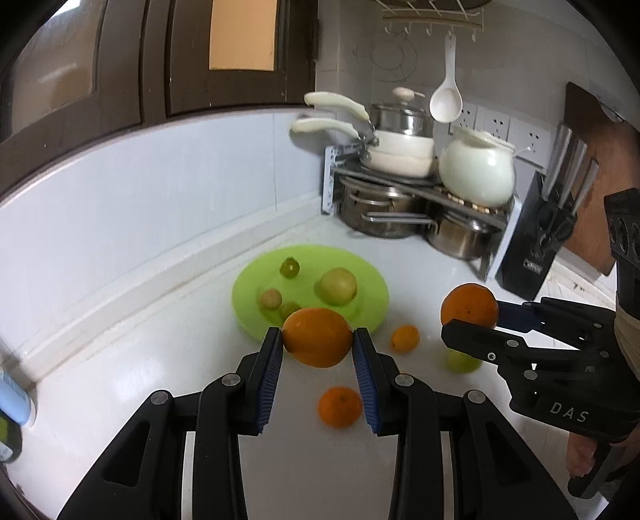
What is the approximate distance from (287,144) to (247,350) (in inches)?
14.79

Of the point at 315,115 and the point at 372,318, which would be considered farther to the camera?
the point at 315,115

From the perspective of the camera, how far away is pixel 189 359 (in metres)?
0.259

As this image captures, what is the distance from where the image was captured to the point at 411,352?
28.1 centimetres

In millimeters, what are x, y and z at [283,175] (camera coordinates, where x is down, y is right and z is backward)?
(-193, -68, -462)

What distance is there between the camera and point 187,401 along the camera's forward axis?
6.9 cm

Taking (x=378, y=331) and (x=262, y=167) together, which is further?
(x=262, y=167)

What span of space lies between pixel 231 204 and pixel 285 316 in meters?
0.230

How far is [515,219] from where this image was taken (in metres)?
0.298

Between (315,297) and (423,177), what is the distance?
32.2cm

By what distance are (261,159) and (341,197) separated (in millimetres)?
238

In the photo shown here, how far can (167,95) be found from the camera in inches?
10.39

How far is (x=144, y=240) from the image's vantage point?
0.972 ft

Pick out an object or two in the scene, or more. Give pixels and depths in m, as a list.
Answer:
- pale green apple (337, 286): 0.317 m
- green plate (368, 316): 0.312 m
- ladle (446, 100): 0.355 m
- black knife block (519, 257): 0.342 m
- green fruit (463, 362): 0.231 m
- white jar (476, 168): 0.314 m

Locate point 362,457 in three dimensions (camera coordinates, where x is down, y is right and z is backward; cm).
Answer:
(17.6, 4.3, -18.1)

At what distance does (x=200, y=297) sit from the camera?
348mm

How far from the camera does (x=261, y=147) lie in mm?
390

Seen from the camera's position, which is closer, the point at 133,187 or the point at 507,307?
the point at 507,307
